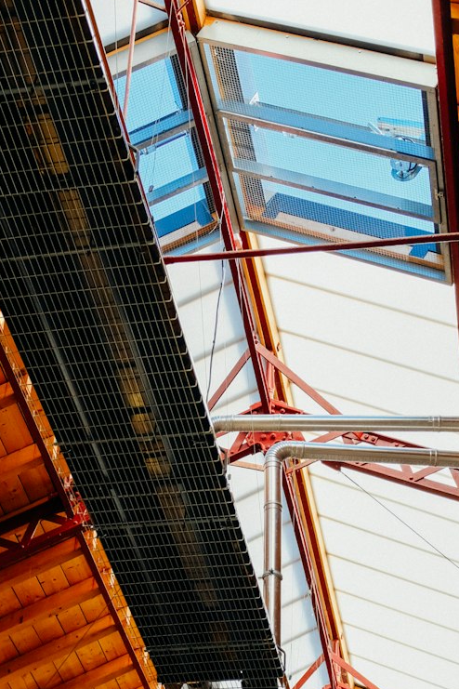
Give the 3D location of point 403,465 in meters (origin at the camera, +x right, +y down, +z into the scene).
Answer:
(2.02, 1.40, 14.98)

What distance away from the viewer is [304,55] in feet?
41.3

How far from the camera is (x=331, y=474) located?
1788 centimetres

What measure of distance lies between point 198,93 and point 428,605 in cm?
907

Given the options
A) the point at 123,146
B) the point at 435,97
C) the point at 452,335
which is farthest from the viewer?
the point at 452,335

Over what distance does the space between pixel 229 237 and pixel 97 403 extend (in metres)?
4.59

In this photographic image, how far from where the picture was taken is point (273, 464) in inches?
582

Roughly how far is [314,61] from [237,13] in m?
1.03

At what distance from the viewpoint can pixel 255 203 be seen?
14.6 m

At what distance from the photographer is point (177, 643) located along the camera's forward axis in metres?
13.1

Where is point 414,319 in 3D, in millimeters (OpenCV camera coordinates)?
(2096, -277, 14756)

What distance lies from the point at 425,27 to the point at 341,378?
6106 mm

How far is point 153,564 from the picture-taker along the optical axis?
12.2 m

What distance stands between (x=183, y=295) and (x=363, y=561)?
595 cm

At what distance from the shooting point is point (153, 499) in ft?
38.0

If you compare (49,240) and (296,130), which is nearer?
(49,240)

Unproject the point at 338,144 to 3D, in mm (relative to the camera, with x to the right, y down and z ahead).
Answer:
(1099, -2000, 13264)

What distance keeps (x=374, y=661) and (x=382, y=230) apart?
10521mm

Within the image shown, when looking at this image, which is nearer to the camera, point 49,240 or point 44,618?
point 49,240

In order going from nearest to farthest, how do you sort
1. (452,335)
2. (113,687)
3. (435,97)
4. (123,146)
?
(123,146) → (435,97) → (452,335) → (113,687)

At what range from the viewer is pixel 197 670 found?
13337 millimetres

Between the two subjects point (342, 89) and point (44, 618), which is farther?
point (44, 618)

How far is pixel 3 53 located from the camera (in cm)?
835
